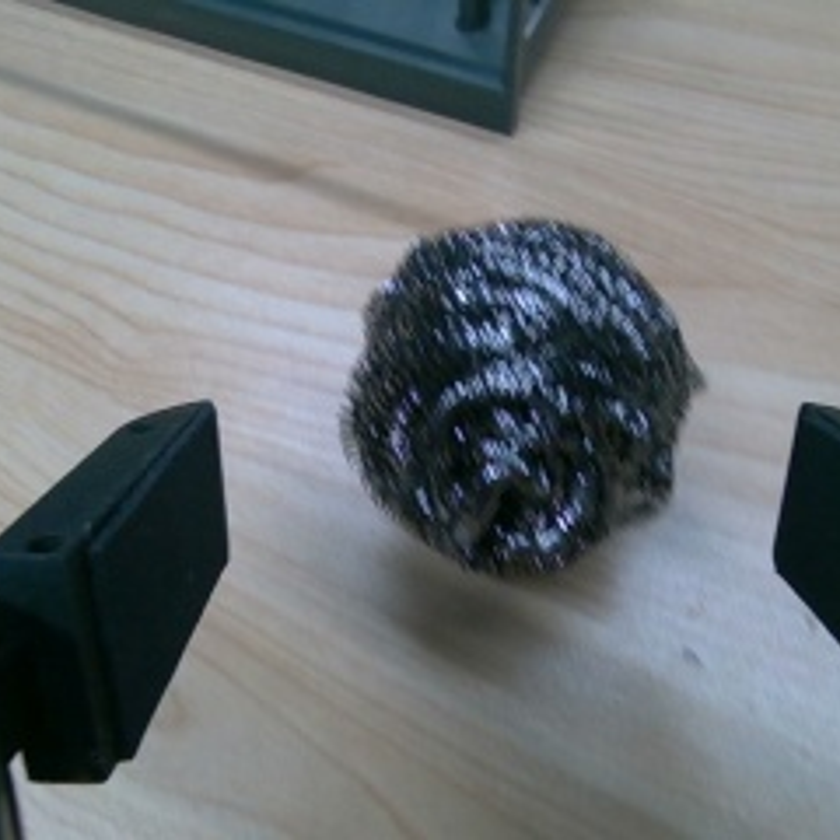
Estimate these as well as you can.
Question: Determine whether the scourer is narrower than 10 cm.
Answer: yes

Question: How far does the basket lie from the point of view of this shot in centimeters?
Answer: 20.3 cm

